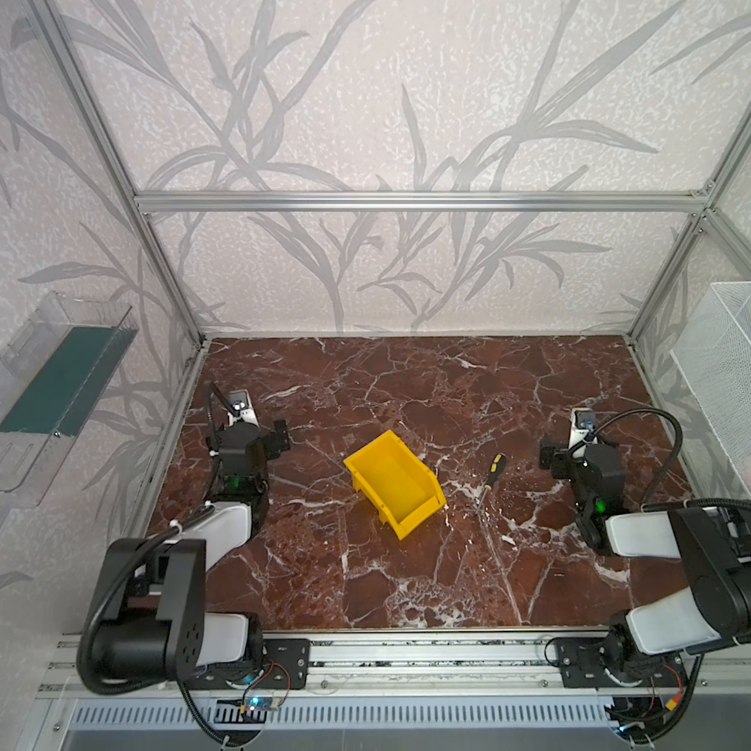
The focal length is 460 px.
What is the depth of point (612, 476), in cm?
70.2
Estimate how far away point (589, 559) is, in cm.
86.8
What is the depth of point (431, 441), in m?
1.03
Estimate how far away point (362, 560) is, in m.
0.86
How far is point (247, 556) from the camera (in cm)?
86.8
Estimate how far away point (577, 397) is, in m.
1.11
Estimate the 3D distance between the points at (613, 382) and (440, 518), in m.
0.57
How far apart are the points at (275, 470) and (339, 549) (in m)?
0.23
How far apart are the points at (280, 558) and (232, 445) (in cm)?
30.0
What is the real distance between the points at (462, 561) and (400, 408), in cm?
37.0
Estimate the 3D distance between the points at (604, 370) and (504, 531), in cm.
51.9
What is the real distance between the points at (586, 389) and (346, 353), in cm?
61.0
